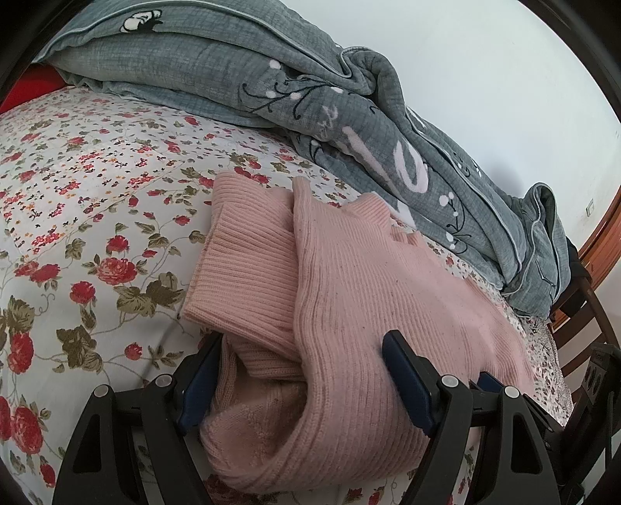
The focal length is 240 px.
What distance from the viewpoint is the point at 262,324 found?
0.09 metres

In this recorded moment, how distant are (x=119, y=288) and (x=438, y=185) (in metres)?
0.45

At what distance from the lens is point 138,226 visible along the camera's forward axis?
11.7cm

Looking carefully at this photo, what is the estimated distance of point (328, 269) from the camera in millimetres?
120

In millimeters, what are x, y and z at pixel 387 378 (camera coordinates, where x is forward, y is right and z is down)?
(87, 33, 44)

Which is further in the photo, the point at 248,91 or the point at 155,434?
the point at 248,91

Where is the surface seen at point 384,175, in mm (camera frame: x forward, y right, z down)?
(345, 124, -149)

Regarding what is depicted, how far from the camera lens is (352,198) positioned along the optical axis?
33.3 centimetres

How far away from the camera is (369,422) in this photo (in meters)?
0.07

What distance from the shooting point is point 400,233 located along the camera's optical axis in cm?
28.3

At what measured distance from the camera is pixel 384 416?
0.07 meters

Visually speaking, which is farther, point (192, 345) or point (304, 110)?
point (304, 110)

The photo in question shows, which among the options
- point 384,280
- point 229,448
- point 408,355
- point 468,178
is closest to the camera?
point 229,448

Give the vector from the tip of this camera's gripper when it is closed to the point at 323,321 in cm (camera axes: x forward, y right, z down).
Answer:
(-3.7, 0.7, -1.4)

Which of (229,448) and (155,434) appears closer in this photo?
(155,434)

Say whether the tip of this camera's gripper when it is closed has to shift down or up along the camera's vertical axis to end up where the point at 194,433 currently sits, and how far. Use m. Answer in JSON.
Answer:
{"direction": "down", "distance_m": 0.029}

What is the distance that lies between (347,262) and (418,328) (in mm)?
61

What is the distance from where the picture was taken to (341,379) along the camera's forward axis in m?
0.08

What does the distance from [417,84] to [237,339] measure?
75.2cm

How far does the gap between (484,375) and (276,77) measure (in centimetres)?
44.4

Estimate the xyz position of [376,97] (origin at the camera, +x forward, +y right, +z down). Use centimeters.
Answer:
(32.5, 12.2, -30.1)

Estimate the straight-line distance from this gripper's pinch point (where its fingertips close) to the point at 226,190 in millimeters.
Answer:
97

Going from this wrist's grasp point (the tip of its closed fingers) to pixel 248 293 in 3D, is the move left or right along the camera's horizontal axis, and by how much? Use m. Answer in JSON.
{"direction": "left", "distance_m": 0.023}

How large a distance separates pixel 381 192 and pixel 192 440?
389 mm

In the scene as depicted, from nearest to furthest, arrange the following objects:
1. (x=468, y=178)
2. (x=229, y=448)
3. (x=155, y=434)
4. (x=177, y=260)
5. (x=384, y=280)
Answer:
(x=155, y=434)
(x=229, y=448)
(x=177, y=260)
(x=384, y=280)
(x=468, y=178)

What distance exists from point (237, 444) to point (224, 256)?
80mm

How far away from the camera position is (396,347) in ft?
0.31
